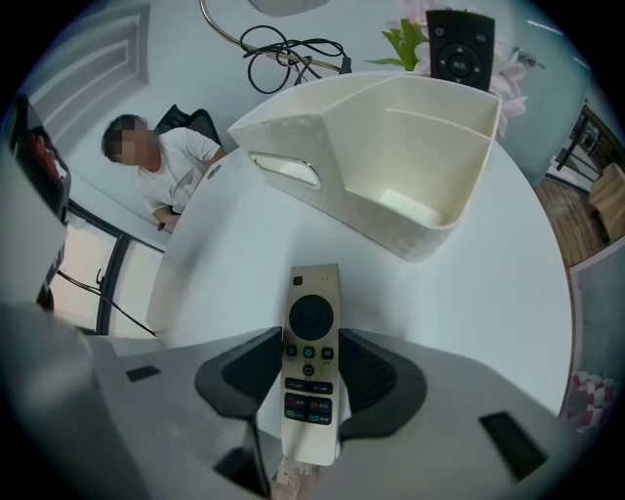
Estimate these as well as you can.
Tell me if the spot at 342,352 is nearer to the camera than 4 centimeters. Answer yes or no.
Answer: no
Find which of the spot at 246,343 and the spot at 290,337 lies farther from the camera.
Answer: the spot at 290,337
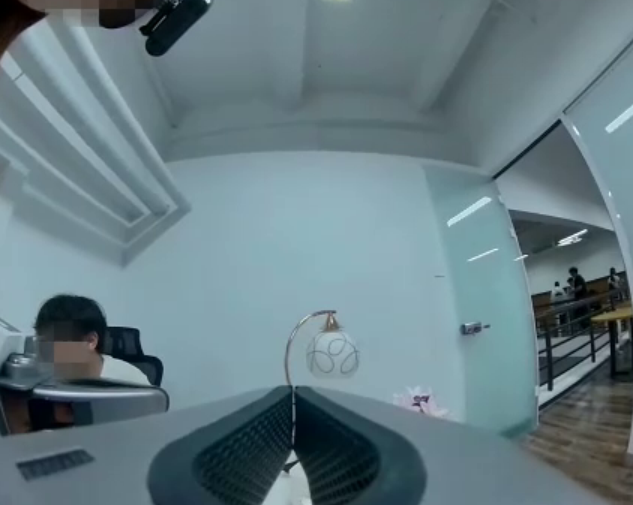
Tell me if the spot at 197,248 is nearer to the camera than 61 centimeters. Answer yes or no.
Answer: no
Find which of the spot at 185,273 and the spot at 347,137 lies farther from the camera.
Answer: the spot at 347,137
